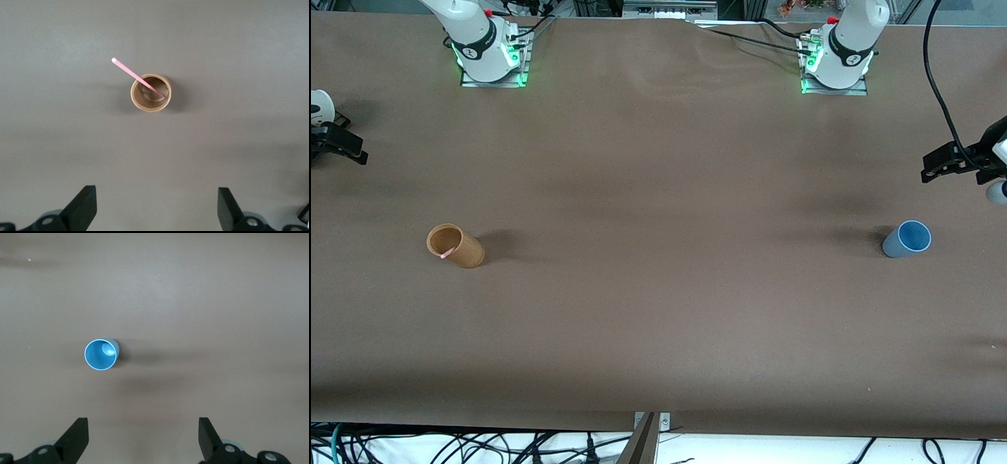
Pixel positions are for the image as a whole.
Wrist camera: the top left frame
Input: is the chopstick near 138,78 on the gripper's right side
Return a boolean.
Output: false
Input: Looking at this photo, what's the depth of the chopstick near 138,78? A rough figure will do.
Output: approx. 0.40 m
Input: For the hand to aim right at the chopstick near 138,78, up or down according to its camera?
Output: up
